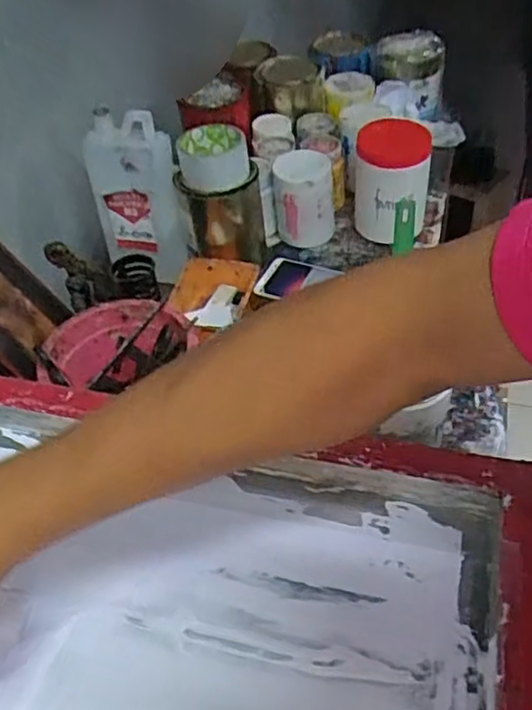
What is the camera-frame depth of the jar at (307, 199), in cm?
93.9
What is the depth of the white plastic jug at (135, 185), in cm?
85.1
